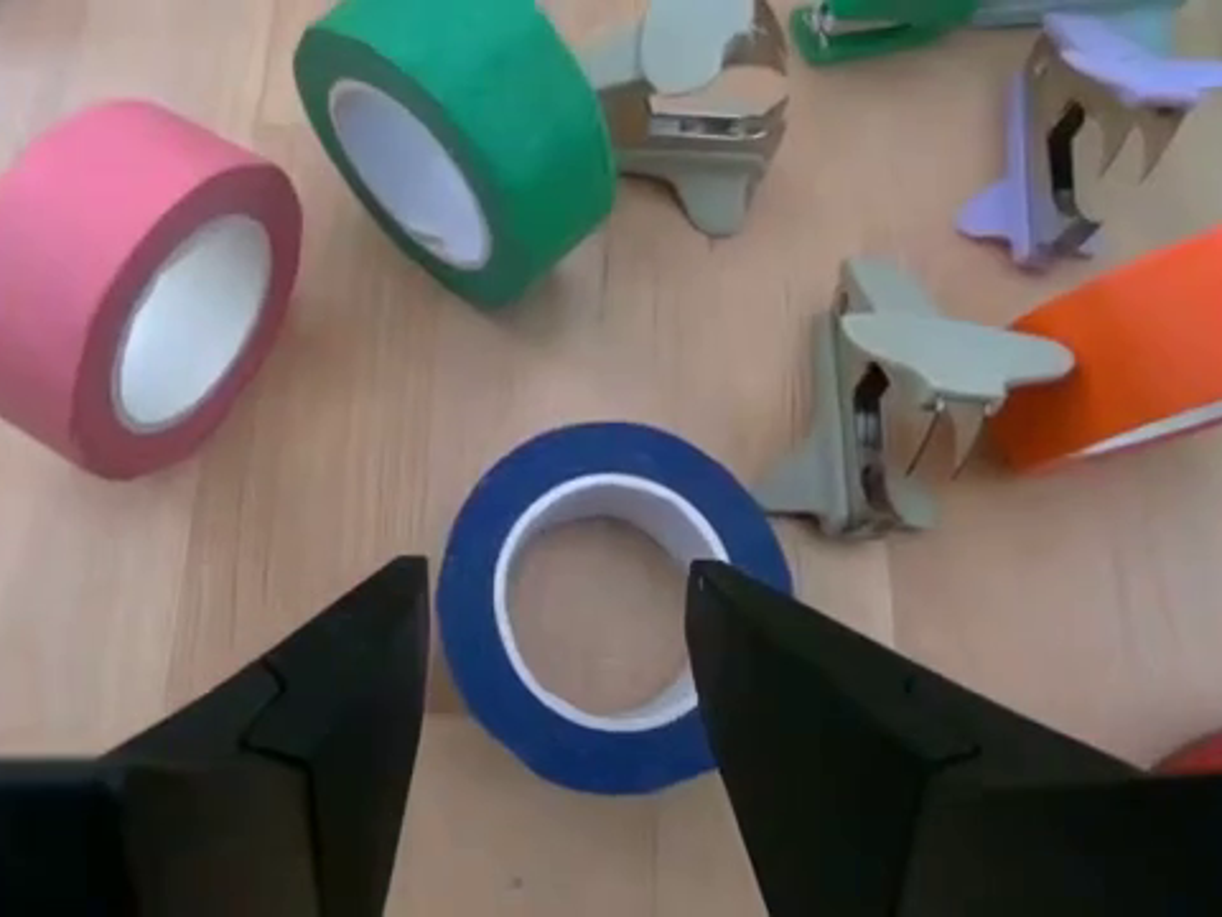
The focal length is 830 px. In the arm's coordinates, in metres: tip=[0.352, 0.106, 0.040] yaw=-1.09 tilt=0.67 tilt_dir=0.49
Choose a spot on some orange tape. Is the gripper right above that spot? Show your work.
Orange tape: at (1182, 329)
Spot straight below the gripper: (548, 640)
Error right in the picture ≈ 0.096 m
Error up in the picture ≈ 0.042 m
Picture right, in the arm's axes = (cos(yaw), sin(yaw)) = (cos(-1.09), sin(-1.09)) = (0.462, -0.887)
Picture up, in the arm's axes = (-sin(yaw), cos(yaw)) = (0.887, 0.462)
Move = error right * picture right + error up * picture up = 0.096 * (0.462, -0.887) + 0.042 * (0.887, 0.462) = (0.082, -0.066) m
Goal = tip + move = (0.352, 0.106) + (0.082, -0.066) = (0.434, 0.040) m
Length of the move = sqrt(0.082^2 + (-0.066)^2) = 0.105 m
Lined up (within 0.02 m)? 0.105 >= 0.02, so no
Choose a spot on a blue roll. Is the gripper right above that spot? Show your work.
Blue roll: at (627, 472)
Spot straight below the gripper: (548, 640)
Error right in the picture ≈ 0.014 m
Error up in the picture ≈ 0.027 m
Picture right, in the arm's axes = (cos(yaw), sin(yaw)) = (cos(-1.09), sin(-1.09)) = (0.462, -0.887)
Picture up, in the arm's axes = (-sin(yaw), cos(yaw)) = (0.887, 0.462)
Move = error right * picture right + error up * picture up = 0.014 * (0.462, -0.887) + 0.027 * (0.887, 0.462) = (0.030, 0.000) m
Goal = tip + move = (0.352, 0.106) + (0.030, 0.000) = (0.382, 0.106) m
Length of the move = sqrt(0.030^2 + 0.000^2) = 0.030 m
Lined up (within 0.02 m)? 0.030 >= 0.02, so no
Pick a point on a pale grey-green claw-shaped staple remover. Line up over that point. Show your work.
Pale grey-green claw-shaped staple remover: at (897, 355)
Spot straight below the gripper: (548, 640)
Error right in the picture ≈ 0.055 m
Error up in the picture ≈ 0.041 m
Picture right, in the arm's axes = (cos(yaw), sin(yaw)) = (cos(-1.09), sin(-1.09)) = (0.462, -0.887)
Picture up, in the arm's axes = (-sin(yaw), cos(yaw)) = (0.887, 0.462)
Move = error right * picture right + error up * picture up = 0.055 * (0.462, -0.887) + 0.041 * (0.887, 0.462) = (0.062, -0.030) m
Goal = tip + move = (0.352, 0.106) + (0.062, -0.030) = (0.414, 0.076) m
Length of the move = sqrt(0.062^2 + (-0.030)^2) = 0.069 m
Lined up already (within 0.02 m)? 0.069 >= 0.02, so no
